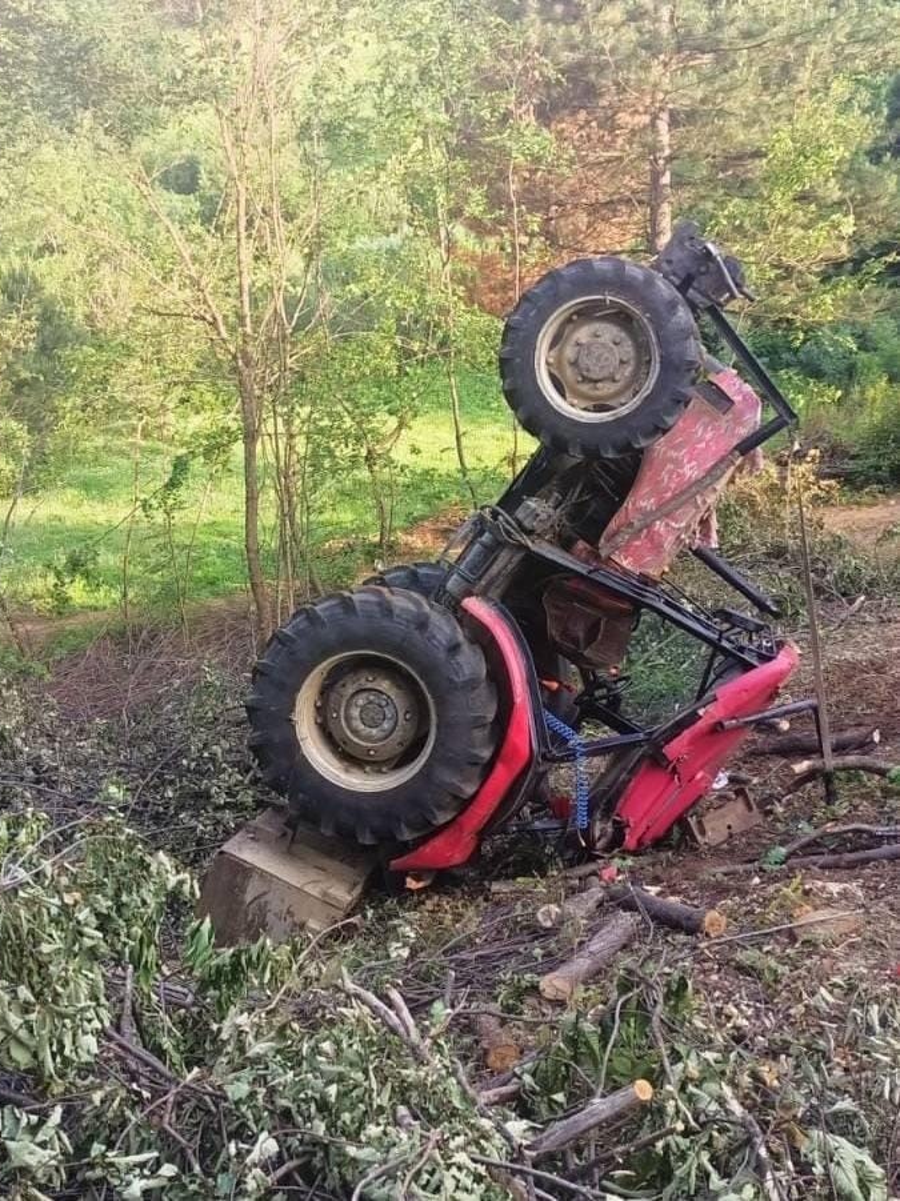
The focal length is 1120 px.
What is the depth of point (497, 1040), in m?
3.287
